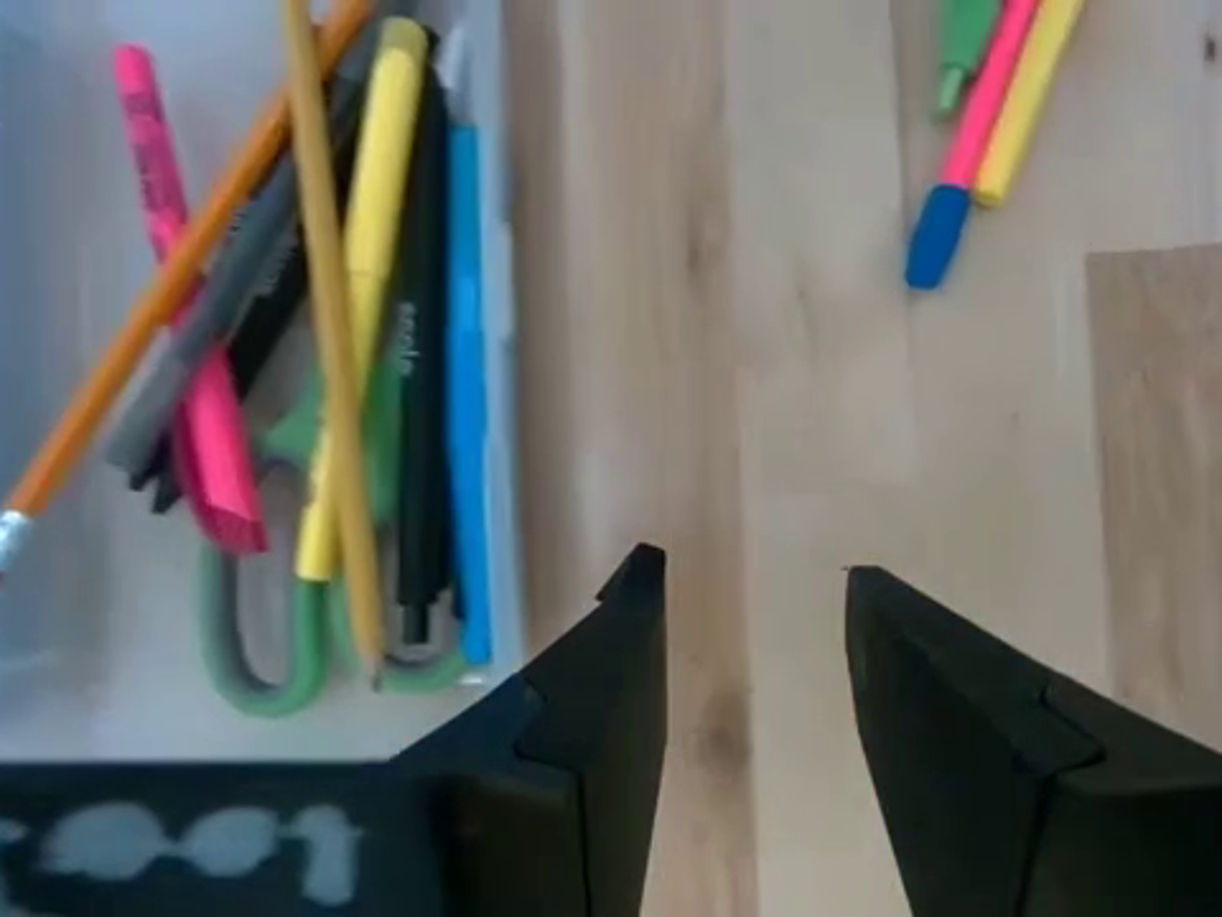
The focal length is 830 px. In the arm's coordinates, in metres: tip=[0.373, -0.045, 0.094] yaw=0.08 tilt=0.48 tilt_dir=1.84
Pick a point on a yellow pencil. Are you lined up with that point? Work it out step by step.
Yellow pencil: pixel (1022, 100)
Where the gripper would land: (770, 591)
Offset right in the image ≈ 0.063 m
Offset up in the image ≈ 0.119 m
Image right, in the arm's axes = (cos(yaw), sin(yaw)) = (cos(0.08), sin(0.08)) = (0.997, 0.080)
Image up, in the arm's axes = (-sin(yaw), cos(yaw)) = (-0.080, 0.997)
Move = offset right * image right + offset up * image up = 0.063 * (0.997, 0.080) + 0.119 * (-0.080, 0.997) = (0.053, 0.124) m
Goal = tip + move = (0.373, -0.045) + (0.053, 0.124) = (0.426, 0.079) m
Distance to move = sqrt(0.053^2 + 0.124^2) = 0.135 m
Lined up (within 0.02 m)? 0.135 >= 0.02, so no
